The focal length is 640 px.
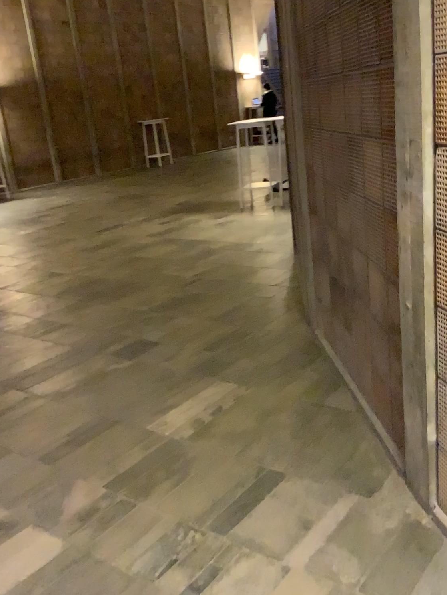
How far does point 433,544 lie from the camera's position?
2.14m

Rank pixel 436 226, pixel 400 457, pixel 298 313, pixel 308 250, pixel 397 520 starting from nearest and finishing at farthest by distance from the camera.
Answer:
pixel 436 226
pixel 397 520
pixel 400 457
pixel 308 250
pixel 298 313

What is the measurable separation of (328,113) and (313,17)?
0.48 m

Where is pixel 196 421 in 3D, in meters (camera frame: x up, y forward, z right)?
(-0.62, 3.19, -0.13)

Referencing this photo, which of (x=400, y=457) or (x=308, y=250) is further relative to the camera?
(x=308, y=250)

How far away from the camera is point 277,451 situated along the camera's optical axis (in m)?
2.83

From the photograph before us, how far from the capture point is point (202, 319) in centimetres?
461

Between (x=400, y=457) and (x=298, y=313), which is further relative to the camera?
(x=298, y=313)

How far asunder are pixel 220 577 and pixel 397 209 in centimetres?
137

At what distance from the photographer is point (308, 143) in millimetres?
3427

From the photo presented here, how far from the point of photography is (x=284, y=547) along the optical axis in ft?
7.33

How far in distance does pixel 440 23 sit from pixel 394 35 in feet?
0.79

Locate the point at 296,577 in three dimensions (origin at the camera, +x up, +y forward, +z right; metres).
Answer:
(-0.92, 2.09, 0.24)

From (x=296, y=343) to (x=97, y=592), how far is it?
85.8 inches

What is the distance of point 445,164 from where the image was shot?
5.92 ft

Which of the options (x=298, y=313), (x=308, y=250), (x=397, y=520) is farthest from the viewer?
(x=298, y=313)

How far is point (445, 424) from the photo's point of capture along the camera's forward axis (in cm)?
204

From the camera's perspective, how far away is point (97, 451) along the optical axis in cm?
301

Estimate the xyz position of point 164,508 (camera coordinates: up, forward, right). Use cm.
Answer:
(-84, 254, -24)

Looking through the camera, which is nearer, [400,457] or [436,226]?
[436,226]

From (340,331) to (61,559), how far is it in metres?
1.78

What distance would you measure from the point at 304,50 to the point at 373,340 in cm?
156

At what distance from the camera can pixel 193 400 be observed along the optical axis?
341 cm
